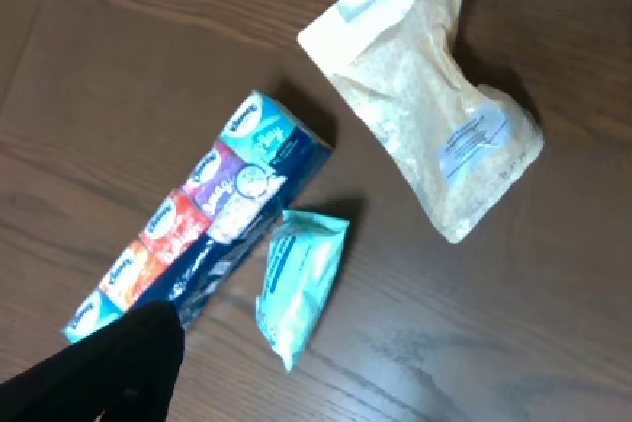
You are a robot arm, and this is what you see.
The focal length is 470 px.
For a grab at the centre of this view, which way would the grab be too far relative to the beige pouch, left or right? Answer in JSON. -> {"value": "left"}
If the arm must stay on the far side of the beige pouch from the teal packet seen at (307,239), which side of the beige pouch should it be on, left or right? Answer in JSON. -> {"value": "right"}
